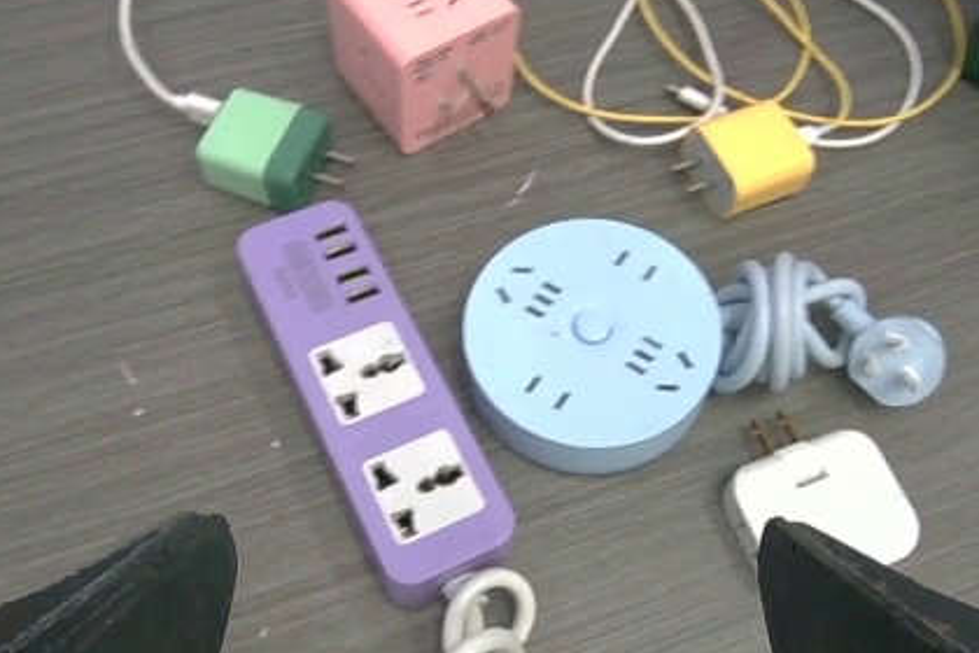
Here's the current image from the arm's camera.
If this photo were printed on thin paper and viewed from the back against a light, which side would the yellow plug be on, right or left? Left.
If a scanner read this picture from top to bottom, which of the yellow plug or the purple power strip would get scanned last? The purple power strip.
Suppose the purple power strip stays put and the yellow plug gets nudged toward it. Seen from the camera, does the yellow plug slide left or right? Left.
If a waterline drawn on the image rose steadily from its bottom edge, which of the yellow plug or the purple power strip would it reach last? The yellow plug.
